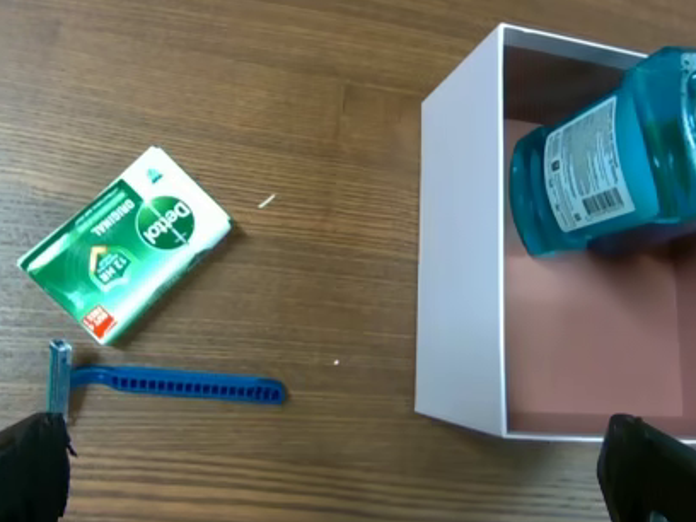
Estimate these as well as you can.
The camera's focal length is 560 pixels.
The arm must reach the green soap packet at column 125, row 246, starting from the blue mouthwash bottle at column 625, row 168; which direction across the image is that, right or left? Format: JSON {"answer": "left"}
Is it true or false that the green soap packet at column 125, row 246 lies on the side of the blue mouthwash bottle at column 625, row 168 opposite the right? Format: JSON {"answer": "true"}
